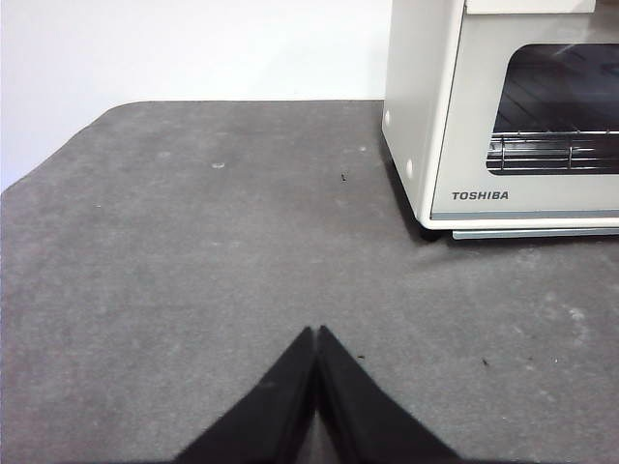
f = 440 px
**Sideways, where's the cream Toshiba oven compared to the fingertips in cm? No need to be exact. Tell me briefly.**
Close to 12 cm to the right.

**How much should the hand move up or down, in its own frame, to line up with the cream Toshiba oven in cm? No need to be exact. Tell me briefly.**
3 cm up in the wrist view.

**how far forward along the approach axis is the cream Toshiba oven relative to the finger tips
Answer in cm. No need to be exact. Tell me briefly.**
The cream Toshiba oven is 20 cm ahead.

